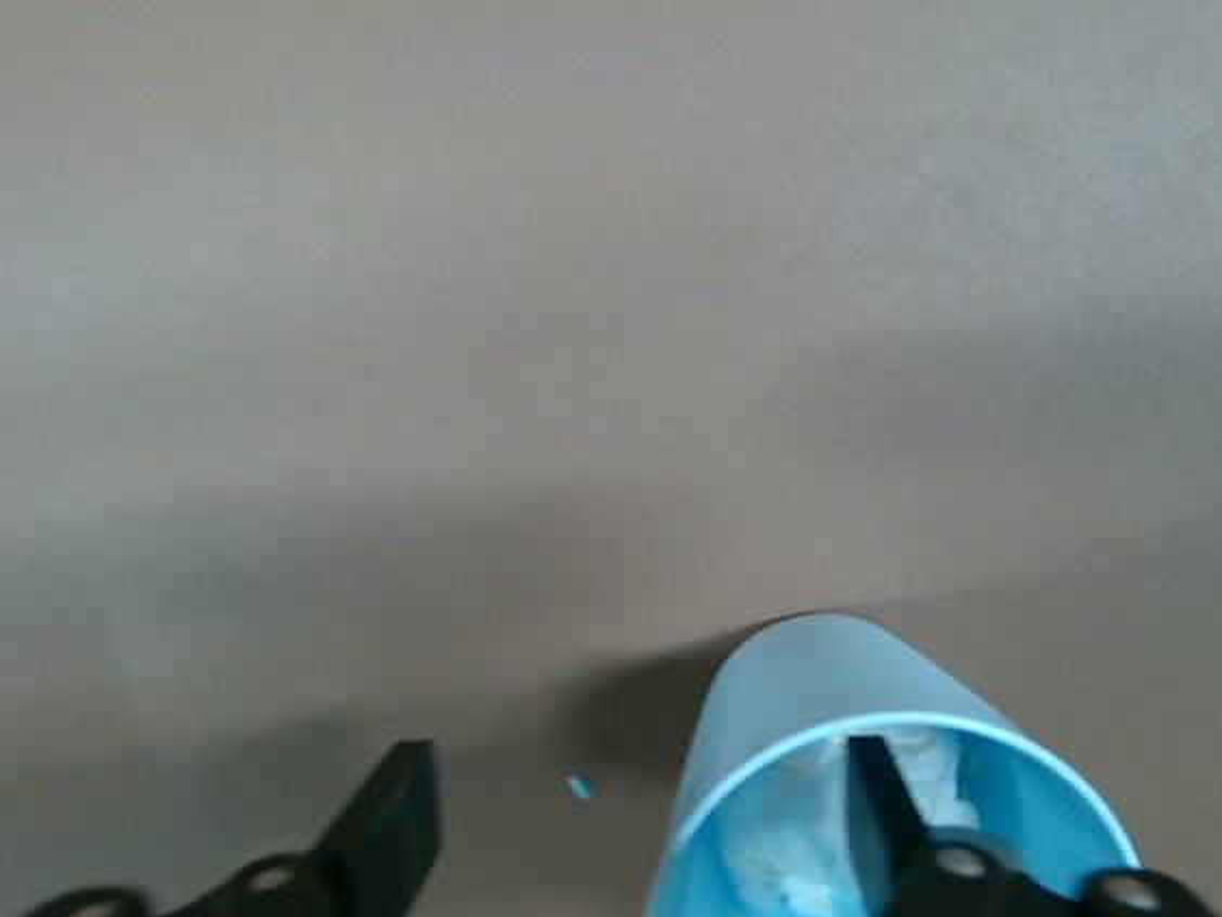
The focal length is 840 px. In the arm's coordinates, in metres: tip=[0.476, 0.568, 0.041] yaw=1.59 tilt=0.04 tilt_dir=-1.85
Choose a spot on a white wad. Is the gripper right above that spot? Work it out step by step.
White wad: at (791, 837)
Spot straight below the gripper: (657, 689)
Offset right in the image: about 0.030 m
Offset up in the image: about -0.021 m
Image right, in the arm's axes = (cos(yaw), sin(yaw)) = (cos(1.59), sin(1.59)) = (-0.019, 1.000)
Image up, in the arm's axes = (-sin(yaw), cos(yaw)) = (-1.000, -0.019)
Move = offset right * image right + offset up * image up = 0.030 * (-0.019, 1.000) + (-0.021) * (-1.000, -0.019) = (0.020, 0.030) m
Goal = tip + move = (0.476, 0.568) + (0.020, 0.030) = (0.496, 0.598) m
Distance to move = sqrt(0.020^2 + 0.030^2) = 0.036 m
Lined up (within 0.02 m)? 0.036 >= 0.02, so no
